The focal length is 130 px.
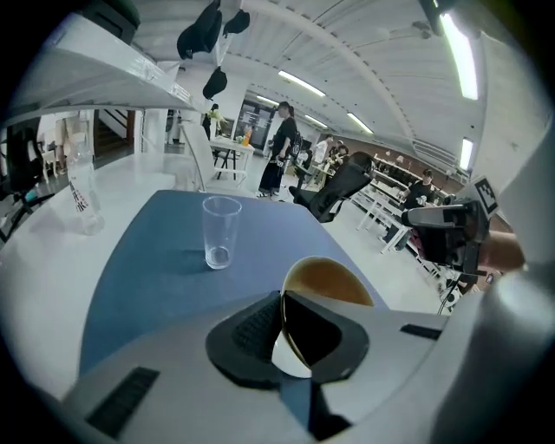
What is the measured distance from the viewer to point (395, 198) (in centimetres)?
312.5

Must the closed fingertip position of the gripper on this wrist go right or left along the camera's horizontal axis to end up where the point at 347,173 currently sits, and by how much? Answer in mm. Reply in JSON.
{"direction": "right", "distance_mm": 561}

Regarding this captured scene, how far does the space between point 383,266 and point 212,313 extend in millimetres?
2473

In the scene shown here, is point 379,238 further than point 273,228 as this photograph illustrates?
Yes

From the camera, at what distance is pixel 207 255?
0.22m

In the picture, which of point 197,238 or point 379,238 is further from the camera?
point 379,238

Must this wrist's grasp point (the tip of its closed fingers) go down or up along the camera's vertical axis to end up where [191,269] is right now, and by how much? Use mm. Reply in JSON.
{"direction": "down", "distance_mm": 33}

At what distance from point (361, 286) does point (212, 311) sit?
219 mm

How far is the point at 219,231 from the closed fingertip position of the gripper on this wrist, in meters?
0.14

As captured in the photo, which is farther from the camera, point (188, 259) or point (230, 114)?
point (230, 114)

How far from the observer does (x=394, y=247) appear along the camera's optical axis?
2.37 meters

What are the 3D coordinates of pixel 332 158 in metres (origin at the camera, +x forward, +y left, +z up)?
(2.798, -1.273, 1.577)

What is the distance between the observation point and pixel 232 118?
3.51 m

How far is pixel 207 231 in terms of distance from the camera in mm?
191

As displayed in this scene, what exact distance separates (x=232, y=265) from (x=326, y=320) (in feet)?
0.76

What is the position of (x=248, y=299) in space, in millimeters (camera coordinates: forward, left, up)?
(210, 55, -135)

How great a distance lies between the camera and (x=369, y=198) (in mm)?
3806

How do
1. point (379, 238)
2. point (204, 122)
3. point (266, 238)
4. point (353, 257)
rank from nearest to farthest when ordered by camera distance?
1. point (266, 238)
2. point (204, 122)
3. point (353, 257)
4. point (379, 238)

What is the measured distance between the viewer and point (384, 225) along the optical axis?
11.228 feet

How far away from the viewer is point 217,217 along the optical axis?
0.18 meters

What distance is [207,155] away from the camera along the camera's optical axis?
74.5 cm

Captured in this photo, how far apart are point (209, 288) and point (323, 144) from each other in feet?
13.36

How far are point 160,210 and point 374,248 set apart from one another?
2866 mm

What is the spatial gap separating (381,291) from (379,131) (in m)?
4.89

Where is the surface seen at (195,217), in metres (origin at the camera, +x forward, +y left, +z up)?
(0.329, 0.234, 0.019)

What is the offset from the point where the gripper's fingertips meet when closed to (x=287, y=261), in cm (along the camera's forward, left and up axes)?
(20.6, -1.2, -4.0)

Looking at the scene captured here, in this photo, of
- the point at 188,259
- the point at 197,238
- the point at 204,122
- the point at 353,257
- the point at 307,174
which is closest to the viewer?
the point at 188,259
